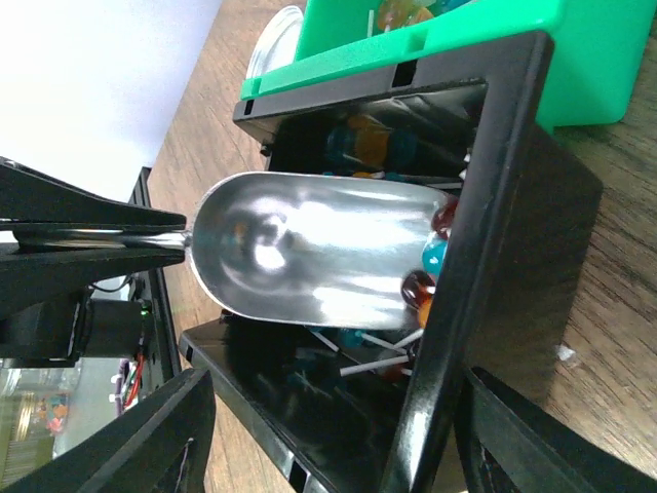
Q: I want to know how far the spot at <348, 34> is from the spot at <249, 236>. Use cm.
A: 15 cm.
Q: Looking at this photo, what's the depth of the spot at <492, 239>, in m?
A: 0.08 m.
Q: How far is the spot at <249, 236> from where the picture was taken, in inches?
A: 6 in.
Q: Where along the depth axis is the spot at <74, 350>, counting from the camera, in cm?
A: 38 cm.
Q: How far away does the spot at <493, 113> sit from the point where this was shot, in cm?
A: 8 cm.
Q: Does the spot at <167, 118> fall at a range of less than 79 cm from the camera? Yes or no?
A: Yes.
